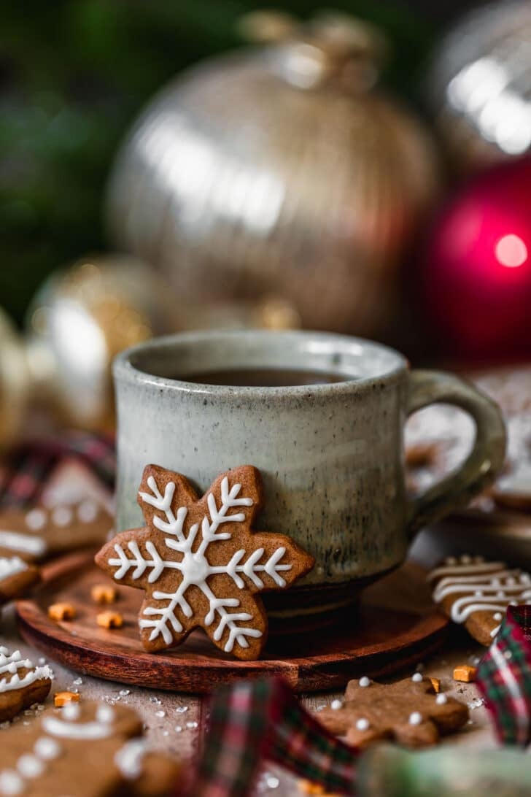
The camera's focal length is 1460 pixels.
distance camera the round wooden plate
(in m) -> 0.412 m
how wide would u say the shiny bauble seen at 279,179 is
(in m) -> 0.158 m
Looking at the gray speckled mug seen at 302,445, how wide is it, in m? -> 0.108 m
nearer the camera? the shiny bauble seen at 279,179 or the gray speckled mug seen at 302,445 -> the gray speckled mug
